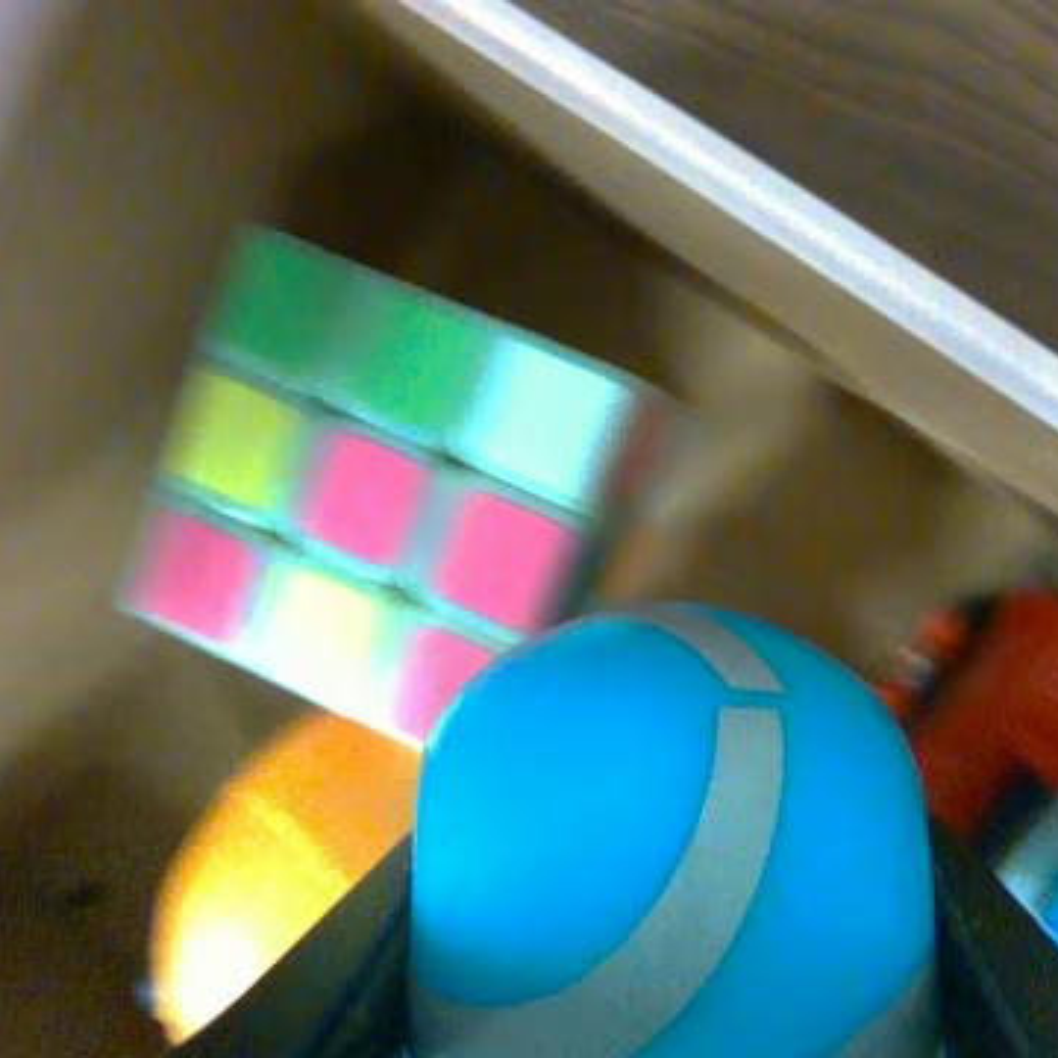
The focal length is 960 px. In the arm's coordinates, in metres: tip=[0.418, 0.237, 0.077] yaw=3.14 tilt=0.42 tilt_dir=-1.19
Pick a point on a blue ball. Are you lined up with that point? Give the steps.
Blue ball: pixel (674, 871)
Going straight down, the gripper lands at: (642, 876)
Error right in the picture ≈ 0.006 m
Error up in the picture ≈ 0.011 m
Picture right, in the arm's axes = (cos(yaw), sin(yaw)) = (cos(3.14), sin(3.14)) = (-1.000, 0.002)
Picture up, in the arm's axes = (-sin(yaw), cos(yaw)) = (-0.002, -1.000)
Move = error right × picture right + error up × picture up = 0.006 × (-1.000, 0.002) + 0.011 × (-0.002, -1.000) = (-0.006, -0.011) m
Target = tip + move = (0.418, 0.237) + (-0.006, -0.011) = (0.412, 0.226) m
Distance to move = √((-0.006)² + (-0.011)²) = 0.013 m
Lined up (within 0.02 m)? 0.013 < 0.02, so yes
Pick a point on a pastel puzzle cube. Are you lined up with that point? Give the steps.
Pastel puzzle cube: pixel (407, 456)
Going straight down, the gripper lands at: (642, 876)
Error right in the picture ≈ -0.037 m
Error up in the picture ≈ 0.042 m
Picture right, in the arm's axes = (cos(yaw), sin(yaw)) = (cos(3.14), sin(3.14)) = (-1.000, 0.002)
Picture up, in the arm's axes = (-sin(yaw), cos(yaw)) = (-0.002, -1.000)
Move = error right × picture right + error up × picture up = -0.037 × (-1.000, 0.002) + 0.042 × (-0.002, -1.000) = (0.037, -0.042) m
Target = tip + move = (0.418, 0.237) + (0.037, -0.042) = (0.455, 0.195) m
Distance to move = √(0.037² + (-0.042)²) = 0.056 m
Lined up (within 0.02 m)? 0.056 ≥ 0.02, so no
